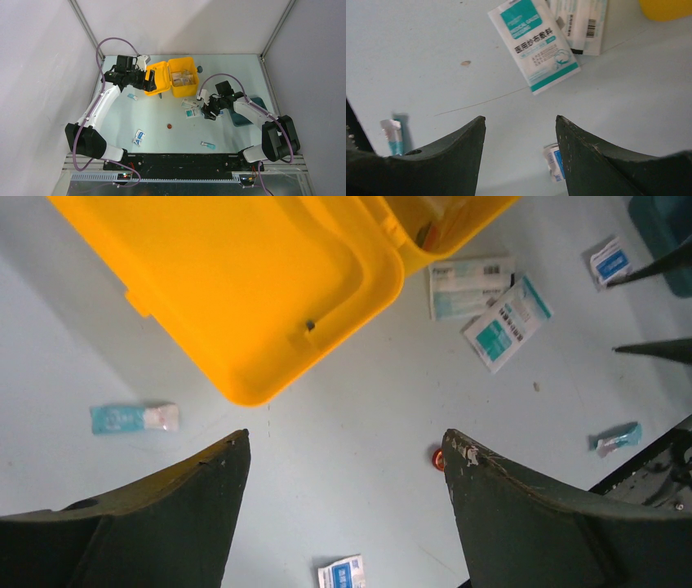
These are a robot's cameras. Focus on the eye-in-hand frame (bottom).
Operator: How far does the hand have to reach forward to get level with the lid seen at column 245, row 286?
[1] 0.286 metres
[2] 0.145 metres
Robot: [2] 0.145 metres
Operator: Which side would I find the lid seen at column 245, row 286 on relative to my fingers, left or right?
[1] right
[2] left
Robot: [2] left
